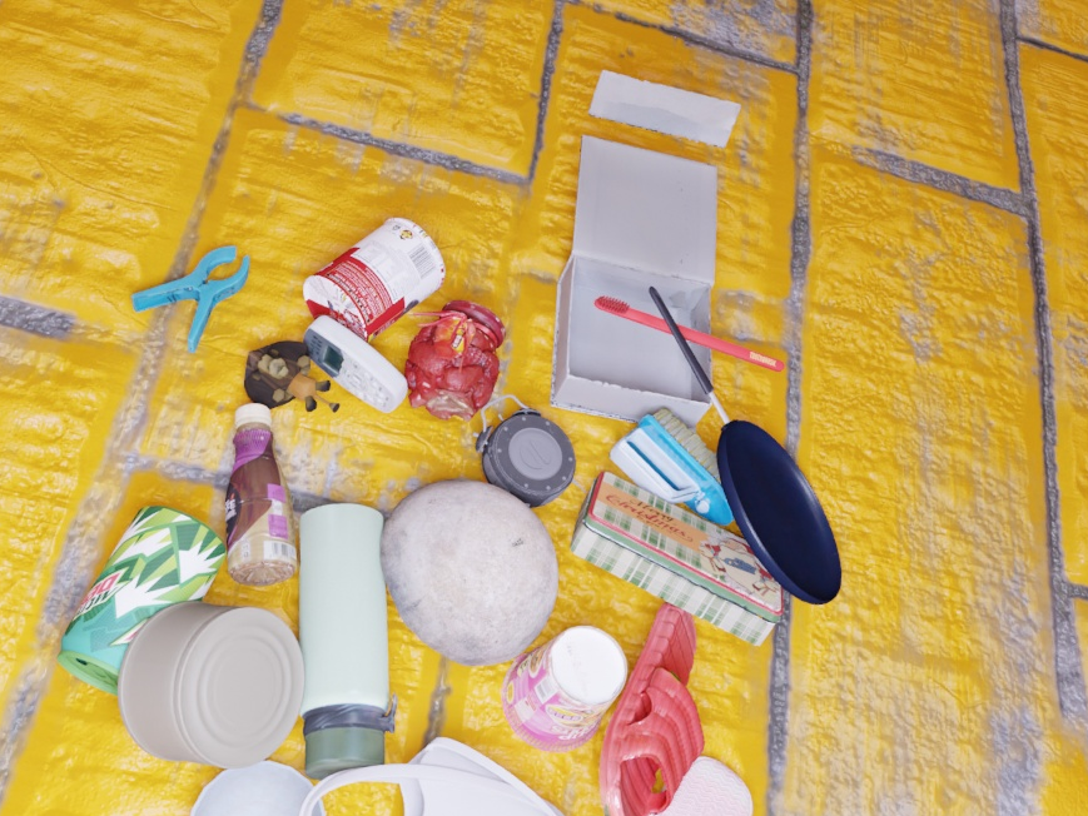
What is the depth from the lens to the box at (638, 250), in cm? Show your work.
Opposite edges: (660, 86), (625, 421)
Physical size across the line of sight ≈ 36.7 cm
Size in pixels = √((660 - 625)² + (421 - 86)²) = 337 px
Focal length ≈ 1150 px
Depth = focal length × physical size / size in pixels = 1150 × 36.7 / 337 = 125.2 cm
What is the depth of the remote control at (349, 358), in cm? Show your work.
Opposite edges: (308, 326), (400, 403)
Physical size across the line of sight ≈ 11.7 cm
Size in pixels = √((400 - 308)² + (403 - 326)²) = 120 px
Depth = focal length × physical size / size in pixels = 1150 × 11.7 / 120 = 112.1 cm
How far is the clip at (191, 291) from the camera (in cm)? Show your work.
Opposite edges: (250, 262), (188, 345)
Physical size across the line of sight ≈ 10.2 cm
Size in pixels = √((250 - 188)² + (345 - 262)²) = 104 px
Depth = focal length × physical size / size in pixels = 1150 × 10.2 / 104 = 112.8 cm
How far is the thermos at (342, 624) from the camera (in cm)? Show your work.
Opposite edges: (336, 502), (352, 767)
Physical size across the line of sight ≈ 22.8 cm
Size in pixels = √((352 - 336)² + (767 - 502)²) = 265 px
Depth = focal length × physical size / size in pixels = 1150 × 22.8 / 265 = 98.9 cm
